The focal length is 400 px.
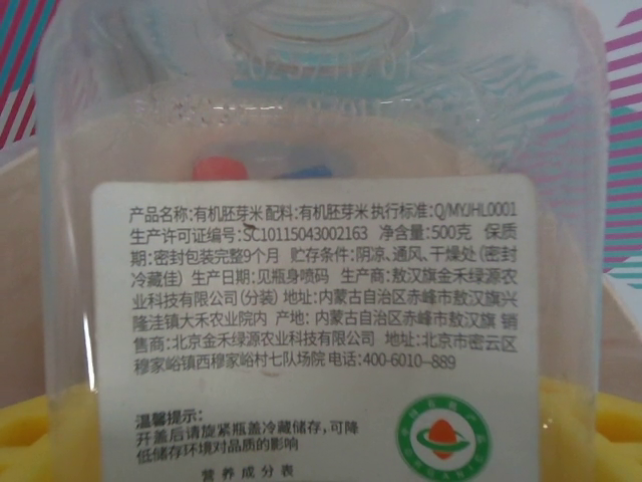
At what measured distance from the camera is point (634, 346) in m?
0.15

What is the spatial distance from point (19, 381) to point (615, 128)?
281 mm

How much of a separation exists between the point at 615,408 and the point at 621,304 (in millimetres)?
116

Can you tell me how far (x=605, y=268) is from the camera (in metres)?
0.24

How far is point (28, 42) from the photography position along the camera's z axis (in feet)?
0.73

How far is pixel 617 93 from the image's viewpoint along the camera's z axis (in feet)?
0.58

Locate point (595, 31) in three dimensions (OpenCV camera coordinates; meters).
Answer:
(0.121, -0.091, 0.168)

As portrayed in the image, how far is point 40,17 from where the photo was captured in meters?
0.22

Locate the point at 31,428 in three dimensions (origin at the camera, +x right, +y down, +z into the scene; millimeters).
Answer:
(-51, 33, 70)

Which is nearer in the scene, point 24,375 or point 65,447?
point 65,447

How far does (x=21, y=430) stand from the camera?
6.8 cm

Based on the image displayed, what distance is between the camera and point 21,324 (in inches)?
5.98

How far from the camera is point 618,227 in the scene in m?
0.22

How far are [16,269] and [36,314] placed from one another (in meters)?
0.02

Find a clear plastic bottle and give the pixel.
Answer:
(312, 282)

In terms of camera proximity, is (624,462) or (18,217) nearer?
(624,462)

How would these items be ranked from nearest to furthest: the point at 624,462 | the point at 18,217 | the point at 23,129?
the point at 624,462, the point at 18,217, the point at 23,129
